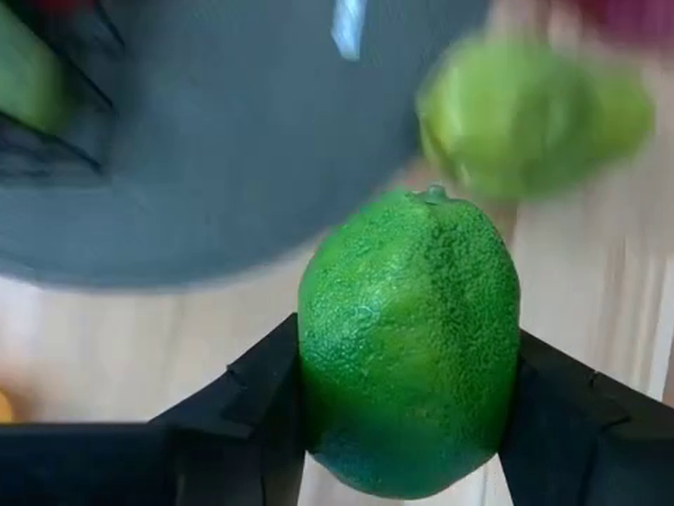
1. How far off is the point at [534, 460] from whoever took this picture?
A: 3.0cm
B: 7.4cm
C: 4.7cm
B
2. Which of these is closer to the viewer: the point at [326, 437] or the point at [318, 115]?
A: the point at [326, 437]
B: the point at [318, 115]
A
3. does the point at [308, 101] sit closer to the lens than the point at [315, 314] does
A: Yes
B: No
B
